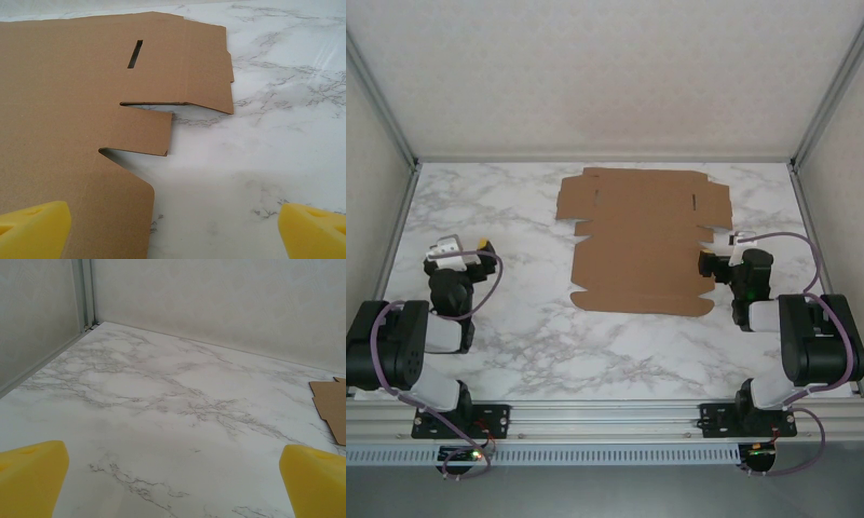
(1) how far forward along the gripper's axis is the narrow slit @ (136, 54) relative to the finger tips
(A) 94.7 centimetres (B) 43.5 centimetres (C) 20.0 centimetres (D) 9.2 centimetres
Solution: (C) 20.0 centimetres
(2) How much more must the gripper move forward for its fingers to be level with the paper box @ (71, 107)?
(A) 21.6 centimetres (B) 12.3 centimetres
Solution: (B) 12.3 centimetres
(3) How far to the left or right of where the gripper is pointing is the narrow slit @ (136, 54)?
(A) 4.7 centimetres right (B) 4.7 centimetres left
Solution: (B) 4.7 centimetres left
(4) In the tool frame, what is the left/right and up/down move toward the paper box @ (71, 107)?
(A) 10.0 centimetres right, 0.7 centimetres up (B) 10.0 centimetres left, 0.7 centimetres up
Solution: (B) 10.0 centimetres left, 0.7 centimetres up
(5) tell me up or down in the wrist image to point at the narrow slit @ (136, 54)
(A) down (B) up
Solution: (B) up
